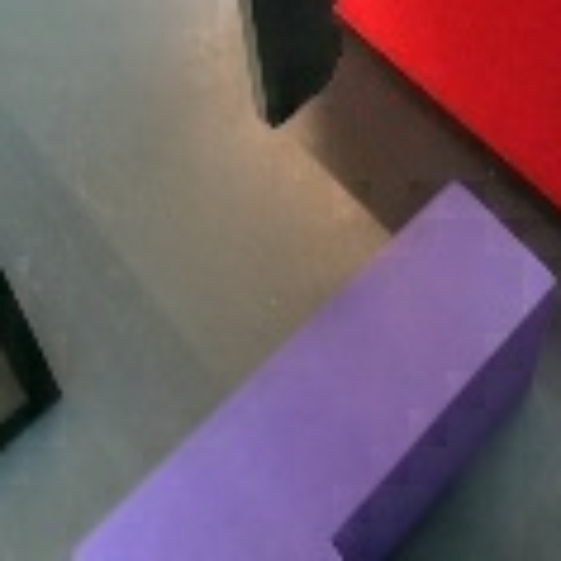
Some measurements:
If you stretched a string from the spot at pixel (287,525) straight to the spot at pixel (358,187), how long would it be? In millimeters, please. 96
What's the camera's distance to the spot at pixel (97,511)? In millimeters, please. 170
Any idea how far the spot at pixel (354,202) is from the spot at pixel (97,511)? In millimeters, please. 90
